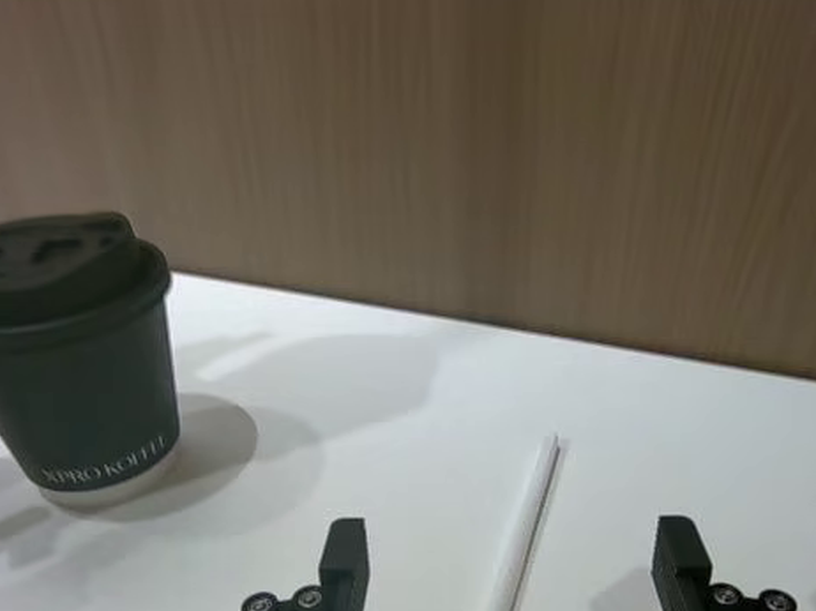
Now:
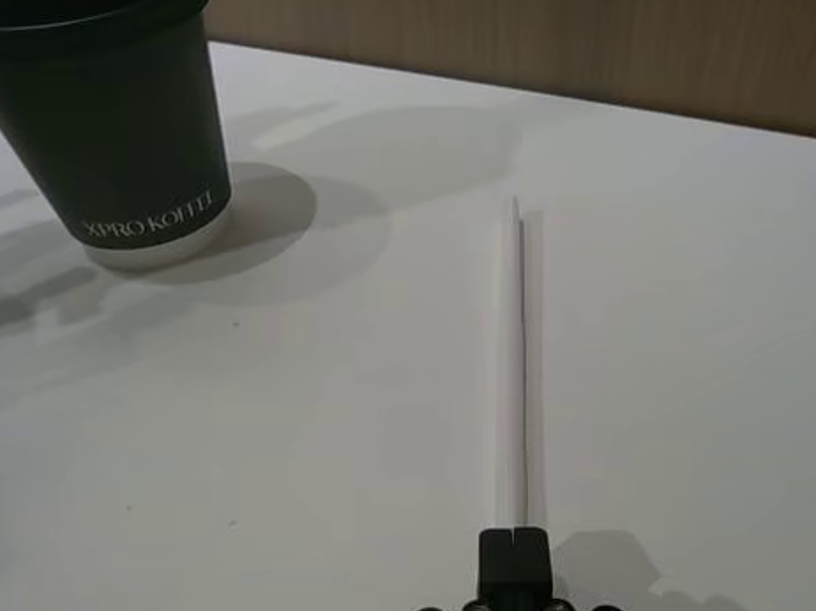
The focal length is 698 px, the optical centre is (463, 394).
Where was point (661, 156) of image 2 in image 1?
[560, 380]
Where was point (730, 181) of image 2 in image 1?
[618, 402]
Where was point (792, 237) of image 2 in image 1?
[671, 454]
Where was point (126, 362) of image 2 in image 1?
[78, 605]
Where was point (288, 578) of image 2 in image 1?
out of view
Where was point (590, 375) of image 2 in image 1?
[507, 597]
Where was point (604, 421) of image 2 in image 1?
out of view
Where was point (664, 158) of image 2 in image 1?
[563, 381]
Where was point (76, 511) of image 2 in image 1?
out of view
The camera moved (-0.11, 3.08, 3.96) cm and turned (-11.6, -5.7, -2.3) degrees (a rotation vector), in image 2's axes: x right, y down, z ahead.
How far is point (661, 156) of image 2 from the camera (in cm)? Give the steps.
Match in image 1: (560, 380)
Lens distortion: small
With the camera's turn undone = (560, 380) rotated by (11.6, 5.7, 2.3) degrees = (639, 240)
Disparity in y = 240 - 156 = 84 px
Pixels from centre = 240 - 394 = -154 px
Depth = (focal length * move down - pixels from centre * move ahead) / disparity = (698 * 3.08 - (-154) * 3.96) / 84 = (2149.84 - (-609.84)) / 84 = 2759.68 / 84 = 32.9 cm
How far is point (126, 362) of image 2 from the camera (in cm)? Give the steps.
Match in image 1: (78, 605)
Lens distortion: small
With the camera's turn undone = (78, 605) rotated by (11.6, 5.7, 2.3) degrees = (171, 439)
Disparity in y = 439 - 362 = 77 px
Pixels from centre = 439 - 394 = 45 px
Depth = (focal length * move down - pixels from centre * move ahead) / disparity = (698 * 3.08 - 45 * 3.96) / 77 = (2149.84 - 178.2) / 77 = 1971.64 / 77 = 25.6 cm
